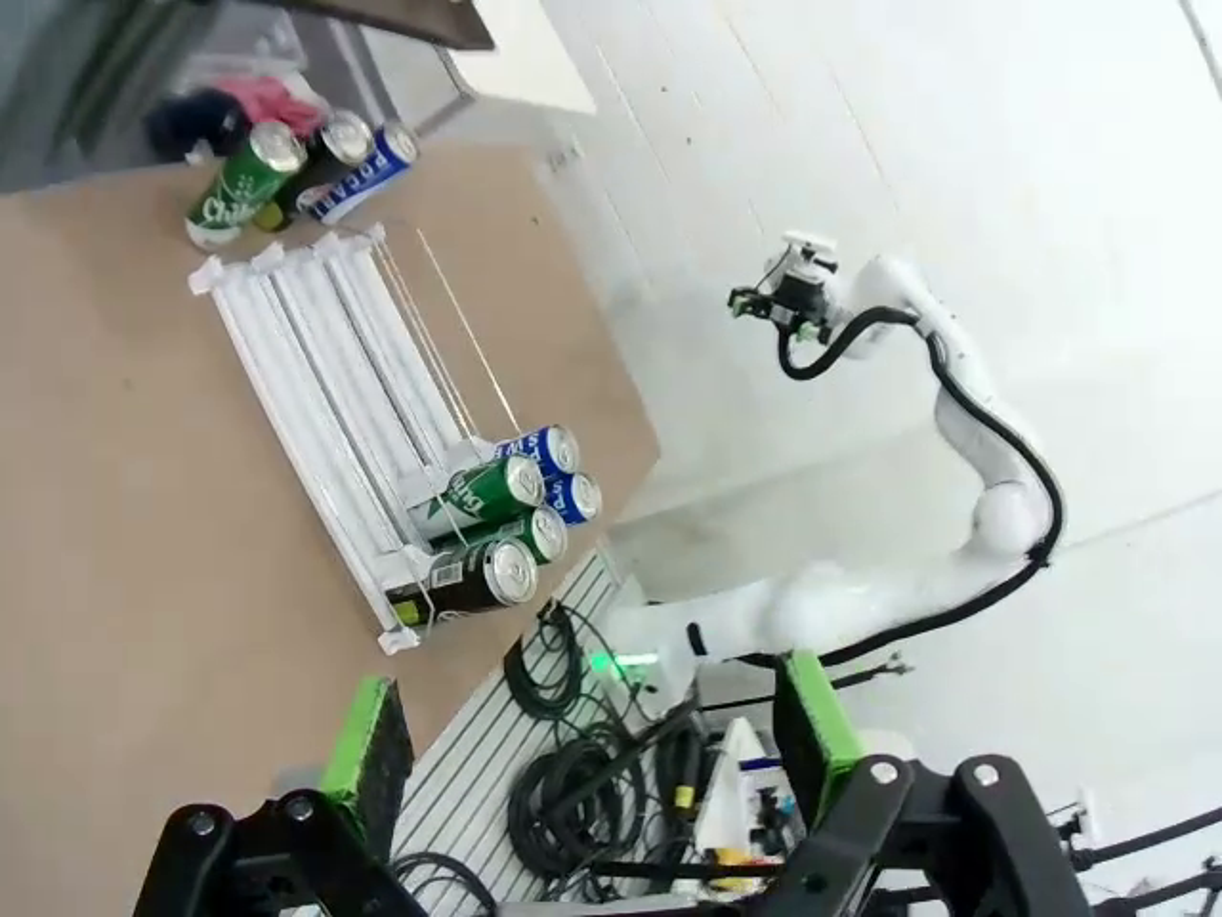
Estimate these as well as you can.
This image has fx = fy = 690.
the rack at pixel (367, 411) to the green can at pixel (493, 491) straight line	6.4 inches.
the green can at pixel (493, 491) depth estimate	23.3 inches.
breadth of the green can at pixel (493, 491)	1.9 inches.
sensor-to-rack distance	25.4 inches.
